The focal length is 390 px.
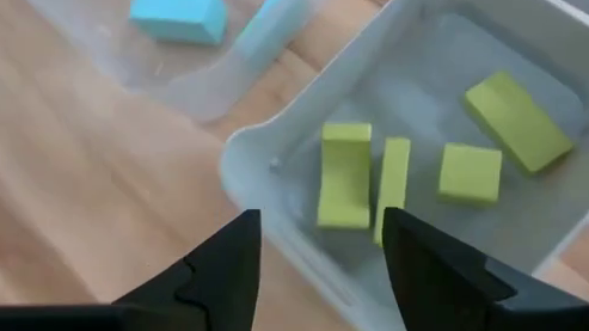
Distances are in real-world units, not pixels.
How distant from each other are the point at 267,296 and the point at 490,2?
232 millimetres

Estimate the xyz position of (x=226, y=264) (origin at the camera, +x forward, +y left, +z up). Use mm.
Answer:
(72, 13, -19)

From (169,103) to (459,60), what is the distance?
0.679ft

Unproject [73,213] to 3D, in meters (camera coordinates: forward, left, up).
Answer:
(0.284, 0.164, -0.035)

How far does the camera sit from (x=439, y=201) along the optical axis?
0.24m

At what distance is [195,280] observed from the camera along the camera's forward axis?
6.6 cm

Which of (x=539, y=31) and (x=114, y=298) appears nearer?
(x=539, y=31)

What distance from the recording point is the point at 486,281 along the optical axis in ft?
0.21

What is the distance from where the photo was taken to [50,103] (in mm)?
307

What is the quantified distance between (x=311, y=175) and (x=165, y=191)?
0.11 m

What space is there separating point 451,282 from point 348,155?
16.5 cm

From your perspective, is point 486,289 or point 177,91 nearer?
point 486,289

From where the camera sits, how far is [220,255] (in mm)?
76

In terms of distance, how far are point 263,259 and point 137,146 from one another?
12.7cm

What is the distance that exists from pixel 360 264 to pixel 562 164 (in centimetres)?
13.2

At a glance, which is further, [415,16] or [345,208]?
[415,16]

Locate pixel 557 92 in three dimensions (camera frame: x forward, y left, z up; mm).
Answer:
(238, -163, 45)

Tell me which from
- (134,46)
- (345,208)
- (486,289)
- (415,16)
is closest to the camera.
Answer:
(486,289)

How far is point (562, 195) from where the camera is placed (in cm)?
21.5

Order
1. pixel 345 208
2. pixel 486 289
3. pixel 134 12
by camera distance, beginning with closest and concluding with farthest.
pixel 486 289, pixel 345 208, pixel 134 12

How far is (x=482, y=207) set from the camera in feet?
0.76

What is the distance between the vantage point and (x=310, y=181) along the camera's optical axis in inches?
10.21

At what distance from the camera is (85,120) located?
29.9 cm
